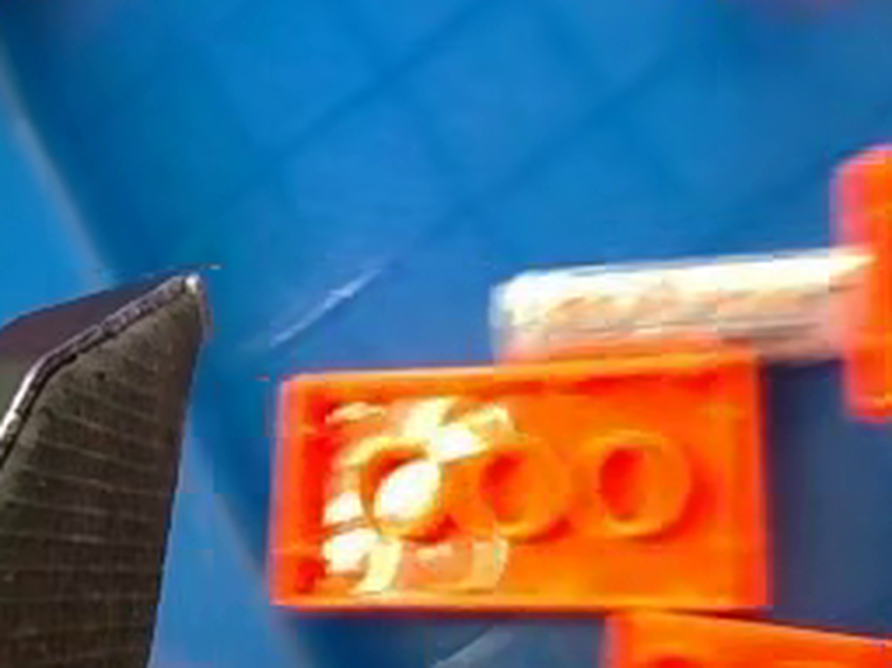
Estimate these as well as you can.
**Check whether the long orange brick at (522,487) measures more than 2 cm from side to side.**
yep

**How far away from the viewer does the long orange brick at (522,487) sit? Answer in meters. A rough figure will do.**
I'd say 0.17 m.

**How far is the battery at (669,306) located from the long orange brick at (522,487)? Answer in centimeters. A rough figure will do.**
roughly 3 cm

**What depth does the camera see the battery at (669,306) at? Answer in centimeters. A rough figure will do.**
The depth is 17 cm.

